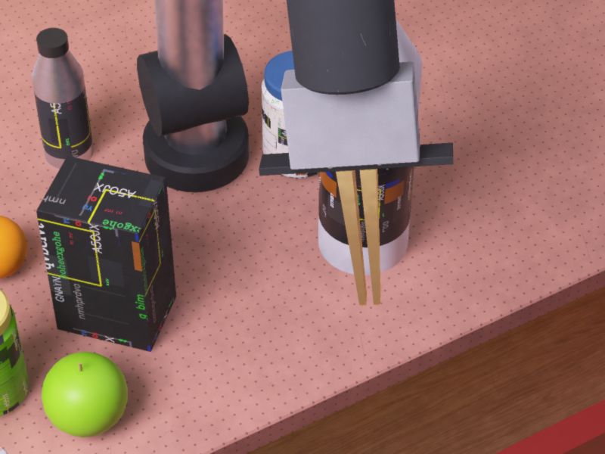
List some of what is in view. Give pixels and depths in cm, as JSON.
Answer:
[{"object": "box", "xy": [108, 252], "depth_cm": 134.9}]

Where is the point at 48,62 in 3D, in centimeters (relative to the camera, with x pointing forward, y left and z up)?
(150.6, 24.5, 15.8)

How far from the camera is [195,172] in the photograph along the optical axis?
5.090 feet

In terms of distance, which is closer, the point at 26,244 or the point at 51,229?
the point at 51,229

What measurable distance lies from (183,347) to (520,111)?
467 mm

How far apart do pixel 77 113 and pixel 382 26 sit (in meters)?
0.60

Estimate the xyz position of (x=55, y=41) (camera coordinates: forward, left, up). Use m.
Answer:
(1.497, 0.237, 0.178)

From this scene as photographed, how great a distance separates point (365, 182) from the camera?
107.9 centimetres

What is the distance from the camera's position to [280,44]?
1.73 metres

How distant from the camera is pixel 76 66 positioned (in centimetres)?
152.4

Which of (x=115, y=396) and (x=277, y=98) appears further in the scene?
(x=277, y=98)

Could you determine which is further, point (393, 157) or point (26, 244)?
point (26, 244)

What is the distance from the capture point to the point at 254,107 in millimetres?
1662

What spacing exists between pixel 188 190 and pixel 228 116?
3.56 inches

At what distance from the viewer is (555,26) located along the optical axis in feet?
5.75

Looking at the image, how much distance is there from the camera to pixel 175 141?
155.7cm

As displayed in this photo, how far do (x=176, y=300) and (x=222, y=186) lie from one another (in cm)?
15.0

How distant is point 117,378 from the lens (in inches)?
53.14
